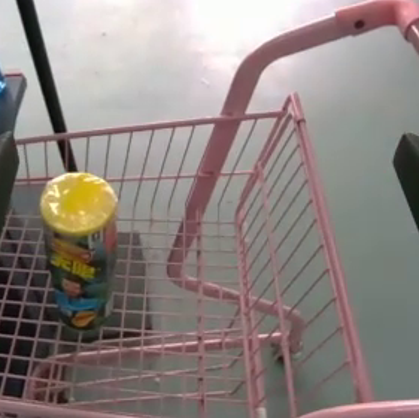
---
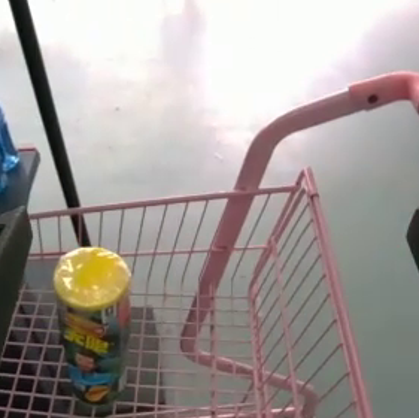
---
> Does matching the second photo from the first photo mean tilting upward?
yes
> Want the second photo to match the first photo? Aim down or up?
down
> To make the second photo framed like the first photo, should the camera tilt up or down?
down
